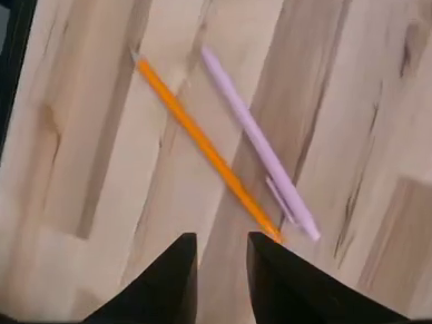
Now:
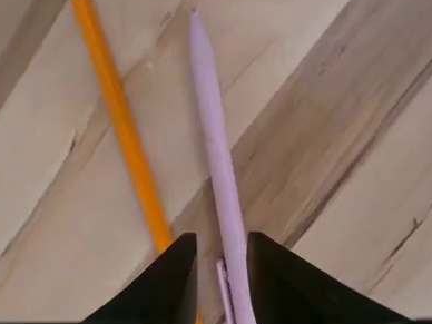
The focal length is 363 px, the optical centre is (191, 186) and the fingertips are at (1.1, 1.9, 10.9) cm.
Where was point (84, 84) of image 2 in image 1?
[156, 107]
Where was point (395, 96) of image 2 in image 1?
[330, 39]
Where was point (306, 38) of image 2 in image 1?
[267, 32]
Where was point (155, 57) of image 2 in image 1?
[189, 77]
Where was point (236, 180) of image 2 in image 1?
[258, 125]
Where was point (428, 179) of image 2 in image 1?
[370, 78]
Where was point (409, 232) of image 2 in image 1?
[374, 112]
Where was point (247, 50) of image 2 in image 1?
[239, 53]
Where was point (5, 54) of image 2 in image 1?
[109, 108]
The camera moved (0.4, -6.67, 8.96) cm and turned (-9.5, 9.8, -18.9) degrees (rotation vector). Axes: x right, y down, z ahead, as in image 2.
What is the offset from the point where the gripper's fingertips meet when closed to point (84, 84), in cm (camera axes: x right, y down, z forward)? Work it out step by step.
Same point in image 1: (156, 107)
Lens distortion: small
Without the rotation = (156, 107) rotated by (9.5, -9.8, 18.9) degrees = (130, 20)
Shift in y = 20 - 84 = -64 px
Pixels from centre = 20 - 186 = -166 px
Depth = (focal length · move down - pixels from centre · move ahead) / shift = (363 · (-6.67) - (-166) · 8.96) / (-64) = (-2421.21 - (-1487.36)) / (-64) = -933.85 / (-64) = 14.6 cm
Right of the camera = (x - centre x) · depth / focal length = (84 - 191) · 14.6 / 363 = -4.3 cm
Down from the camera = (y - centre y) · depth / focal length = (84 - 186) · 14.6 / 363 = -4.1 cm
From the fingertips = (right, down, depth) - fingertips = (-4.3, -4.1, 14.6) - (1.1, 1.9, 10.9) = (-5.4, -6.0, 3.7) cm
Is that point where the fingertips would close? no
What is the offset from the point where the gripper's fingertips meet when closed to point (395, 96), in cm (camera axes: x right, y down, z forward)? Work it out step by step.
Same point in image 1: (330, 39)
Lens distortion: small
Without the rotation = (330, 39) rotated by (9.5, -9.8, 18.9) degrees = (320, 22)
Shift in x = 320 - 395 = -75 px
Pixels from centre = 320 - 191 = 129 px
Depth = (focal length · move right - pixels from centre · move ahead) / shift = (363 · 0.4 - 129 · 8.96) / (-75) = (145.2 - 1155.84) / (-75) = -1010.64 / (-75) = 13.5 cm
Right of the camera = (x - centre x) · depth / focal length = (395 - 191) · 13.5 / 363 = 7.6 cm
Down from the camera = (y - centre y) · depth / focal length = (96 - 186) · 13.5 / 363 = -3.3 cm
From the fingertips = (right, down, depth) - fingertips = (7.6, -3.3, 13.5) - (1.1, 1.9, 10.9) = (6.5, -5.2, 2.6) cm
Is that point where the fingertips would close? no
